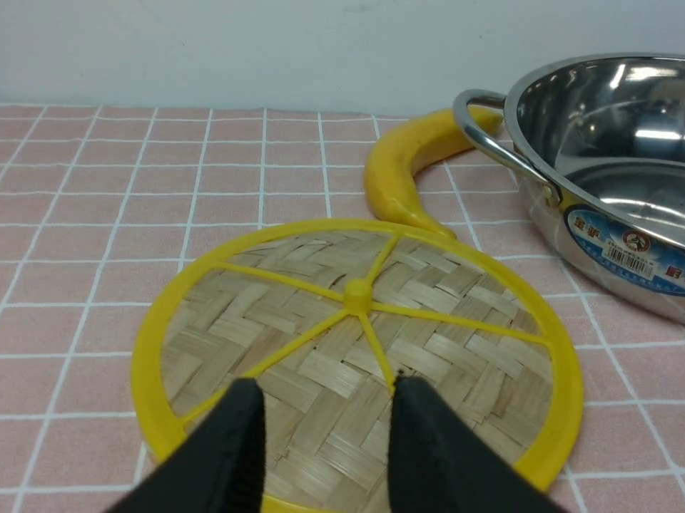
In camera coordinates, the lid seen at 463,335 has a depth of 30.6cm.
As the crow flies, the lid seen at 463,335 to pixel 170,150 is 28.5cm.
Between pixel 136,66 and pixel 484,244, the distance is 31.9cm.
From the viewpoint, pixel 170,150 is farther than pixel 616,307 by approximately 11.7cm.
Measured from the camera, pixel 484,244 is 41.1cm away.
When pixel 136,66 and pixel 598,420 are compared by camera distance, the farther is pixel 136,66.
